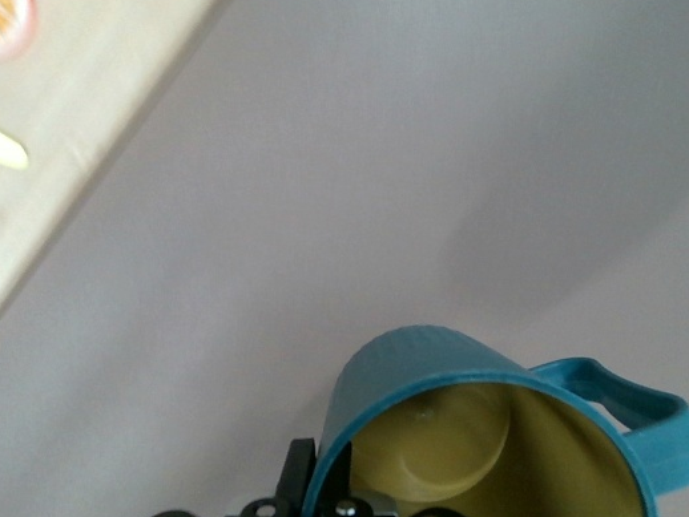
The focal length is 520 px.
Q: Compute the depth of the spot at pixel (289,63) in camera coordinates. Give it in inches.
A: Close to 12.0 in.
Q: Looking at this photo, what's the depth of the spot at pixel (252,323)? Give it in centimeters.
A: It's about 33.4 cm away.
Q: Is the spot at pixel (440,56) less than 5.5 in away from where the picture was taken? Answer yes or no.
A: no
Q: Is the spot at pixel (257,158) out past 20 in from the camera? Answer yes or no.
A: no
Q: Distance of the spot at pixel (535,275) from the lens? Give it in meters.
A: Close to 0.318 m.
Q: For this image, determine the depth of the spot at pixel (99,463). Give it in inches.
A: Close to 14.0 in.
